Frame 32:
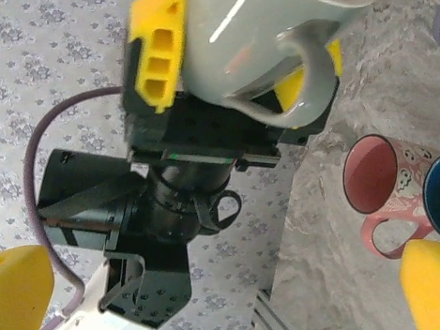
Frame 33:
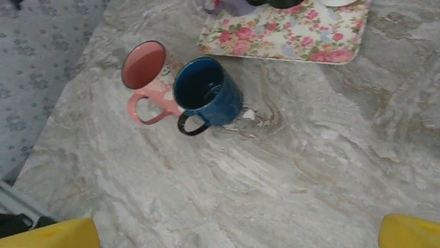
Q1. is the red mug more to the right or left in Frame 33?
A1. left

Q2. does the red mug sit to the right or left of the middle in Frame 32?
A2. right

